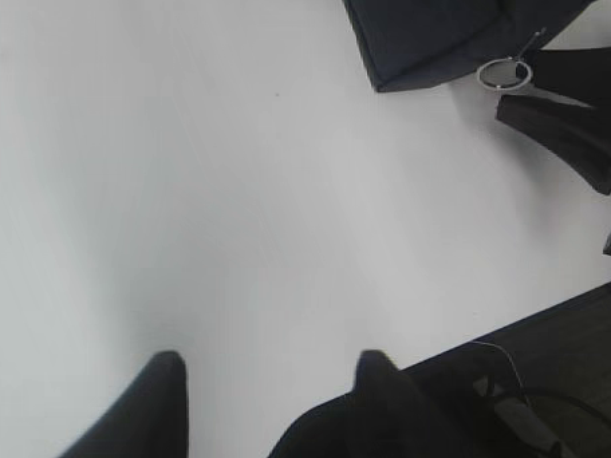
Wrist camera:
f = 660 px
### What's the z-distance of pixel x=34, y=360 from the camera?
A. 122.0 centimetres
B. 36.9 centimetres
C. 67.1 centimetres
B

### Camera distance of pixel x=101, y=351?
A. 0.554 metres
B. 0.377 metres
B

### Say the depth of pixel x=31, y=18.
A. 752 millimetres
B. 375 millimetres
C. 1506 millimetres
B

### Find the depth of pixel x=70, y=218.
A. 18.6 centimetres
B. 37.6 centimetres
B

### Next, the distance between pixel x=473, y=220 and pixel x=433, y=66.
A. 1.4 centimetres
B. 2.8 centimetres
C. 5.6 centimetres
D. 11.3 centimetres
D

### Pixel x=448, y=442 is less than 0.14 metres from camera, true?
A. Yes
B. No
A

